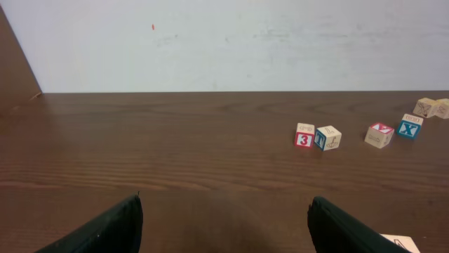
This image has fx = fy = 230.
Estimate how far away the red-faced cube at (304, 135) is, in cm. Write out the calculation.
True size ≈ 4.0 cm
Opposite edges: (303, 146), (306, 123)
Size in pixels = sqrt((306 - 303)^2 + (146 - 123)^2) = 23 px
Distance = focal length * true size / size in pixels = 230 * 4.0 / 23 = 40.0 cm
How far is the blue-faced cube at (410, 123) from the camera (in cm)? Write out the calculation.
True size ≈ 4.0 cm
Opposite edges: (406, 137), (413, 115)
Size in pixels = sqrt((413 - 406)^2 + (137 - 115)^2) = 23 px
Distance = focal length * true size / size in pixels = 230 * 4.0 / 23 = 40.0 cm
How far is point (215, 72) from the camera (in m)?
0.594
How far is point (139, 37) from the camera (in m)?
0.561
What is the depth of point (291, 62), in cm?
56.6
